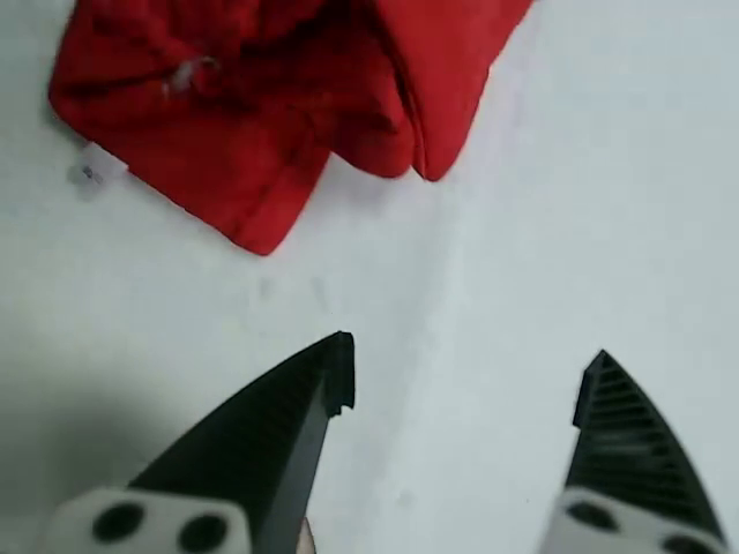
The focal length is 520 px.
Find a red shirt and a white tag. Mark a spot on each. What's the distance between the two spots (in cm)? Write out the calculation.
Red shirt: pixel (289, 91), depth ≈ 19.4 cm
White tag: pixel (87, 173), depth ≈ 20.8 cm
Offset across the image ≈ 8.7 cm
Depth offset = 20.8 - 19.4 = 1.4 cm
Straight-line distance = √(offset across the image² + depth offset²) = √(8.7² + 1.4²) = 8.8 cm
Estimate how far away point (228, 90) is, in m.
0.205
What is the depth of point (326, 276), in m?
0.228
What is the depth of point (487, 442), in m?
0.252
